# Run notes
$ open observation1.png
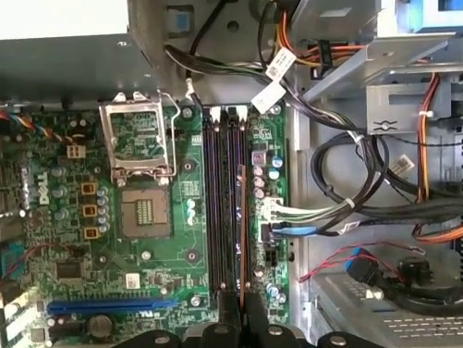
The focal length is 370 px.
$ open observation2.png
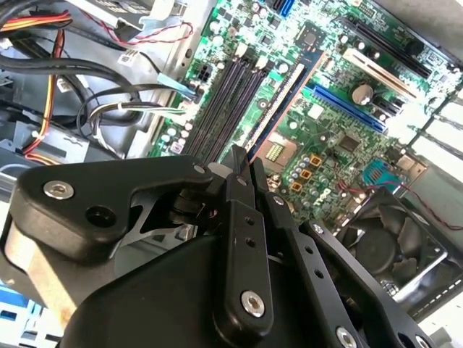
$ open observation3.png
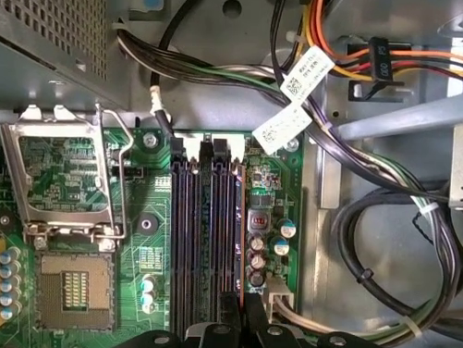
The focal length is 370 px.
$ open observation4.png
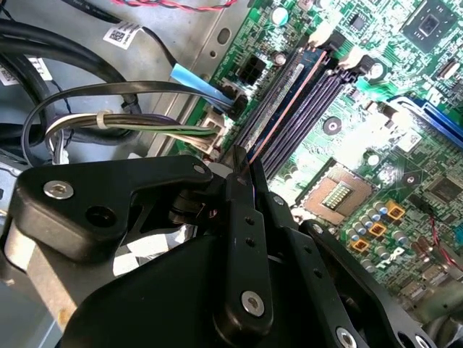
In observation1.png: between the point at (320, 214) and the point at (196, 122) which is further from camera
the point at (196, 122)

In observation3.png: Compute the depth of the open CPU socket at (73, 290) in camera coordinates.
about 18.7 centimeters

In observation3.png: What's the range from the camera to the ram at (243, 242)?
about 18.0 centimeters

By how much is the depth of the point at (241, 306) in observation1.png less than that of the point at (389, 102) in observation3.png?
4.5 centimeters

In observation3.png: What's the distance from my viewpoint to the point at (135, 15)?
about 19.1 centimeters

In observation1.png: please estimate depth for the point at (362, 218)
about 31.5 centimeters

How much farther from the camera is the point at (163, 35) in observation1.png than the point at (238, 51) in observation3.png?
7.9 centimeters

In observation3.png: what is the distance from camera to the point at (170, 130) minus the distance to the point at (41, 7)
about 8.0 centimeters

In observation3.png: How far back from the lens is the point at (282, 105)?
about 17.7 centimeters

